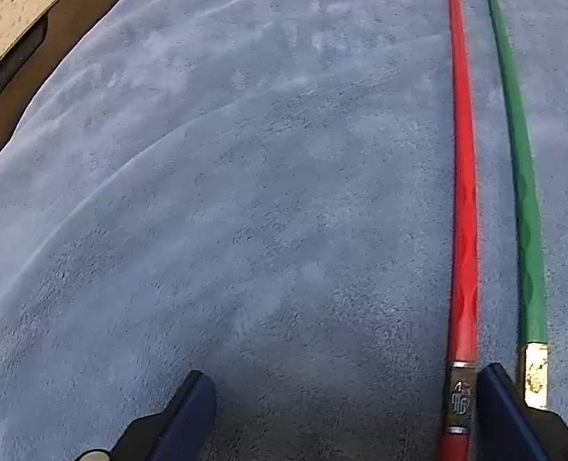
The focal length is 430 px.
### Camera distance of the bright red chopstick @ <462, 237>? [mm] Roughly is fine. Reply in plain English.
Somewhere near 124 mm.

### Give the depth of the blue-grey plush cloth @ <200, 152> relative to the camera. [mm] Roughly is fine. Reply in plain English.
It's roughly 160 mm from the lens.

### Let me know the depth of point <418, 207>. [mm] Roughly is fine. Reply in plain English.
Around 135 mm.

### In this picture, how far from the camera is point <303, 431>? [mm] Roughly is fine. Reply in plain English.
Depth: 108 mm.

### Looking at this photo, what's the depth of point <287, 328>? [mm] Roughly is fine. Reply in plain English.
That's 123 mm.

### Can you estimate how far point <418, 207> is from the blue-grey plush cloth @ <200, 152>? [mm] Roughly is fine. Reply in plain English.
Just about 83 mm.

